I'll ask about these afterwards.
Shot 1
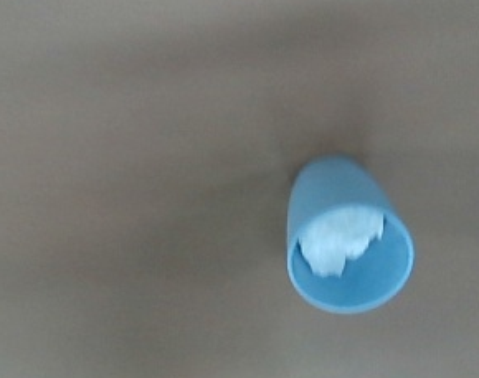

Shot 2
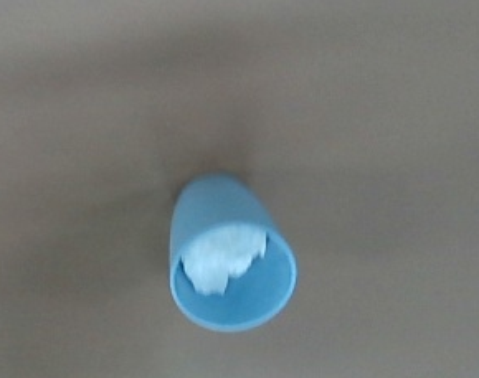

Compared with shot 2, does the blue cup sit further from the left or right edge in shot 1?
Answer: left
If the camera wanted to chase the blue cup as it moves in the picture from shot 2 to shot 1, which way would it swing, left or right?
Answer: right
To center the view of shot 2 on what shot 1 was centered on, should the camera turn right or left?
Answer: left
